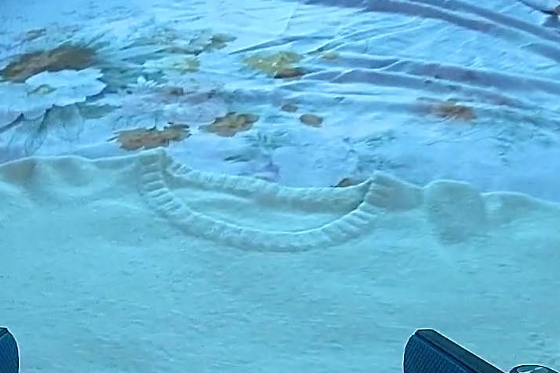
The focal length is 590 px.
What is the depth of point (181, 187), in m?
0.408
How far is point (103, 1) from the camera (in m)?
0.945
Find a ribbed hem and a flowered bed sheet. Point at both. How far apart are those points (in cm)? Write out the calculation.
Ribbed hem: at (162, 172), depth ≈ 41.9 cm
Flowered bed sheet: at (557, 76), depth ≈ 57.0 cm
Difference in the image plane ≈ 43.7 cm
Depth difference = 57.0 − 41.9 = 15.1 cm
Distance = √(difference in the image plane² + depth difference²) = √(43.7² + 15.1²) = 46.2 cm
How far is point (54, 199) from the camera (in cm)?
40.1
